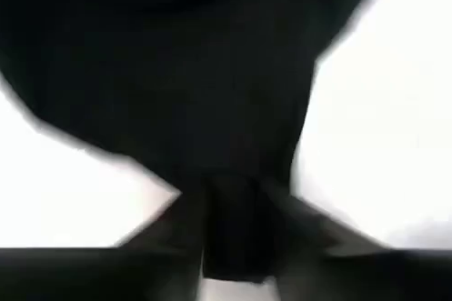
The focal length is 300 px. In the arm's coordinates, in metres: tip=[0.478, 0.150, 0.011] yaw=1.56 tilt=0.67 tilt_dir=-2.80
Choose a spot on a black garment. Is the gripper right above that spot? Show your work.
Black garment: at (157, 61)
Going straight down, the gripper lands at: (234, 190)
Offset right in the picture ≈ -0.035 m
Offset up in the picture ≈ 0.061 m
Picture right, in the arm's axes = (cos(yaw), sin(yaw)) = (cos(1.56), sin(1.56)) = (0.011, 1.000)
Picture up, in the arm's axes = (-sin(yaw), cos(yaw)) = (-1.000, 0.011)
Move = offset right × picture right + offset up × picture up = -0.035 × (0.011, 1.000) + 0.061 × (-1.000, 0.011) = (-0.061, -0.034) m
New position = tip + move = (0.478, 0.150) + (-0.061, -0.034) = (0.417, 0.116) m
Length of the move = √((-0.061)² + (-0.034)²) = 0.070 m
Lined up (within 0.02 m)? 0.070 ≥ 0.02, so no
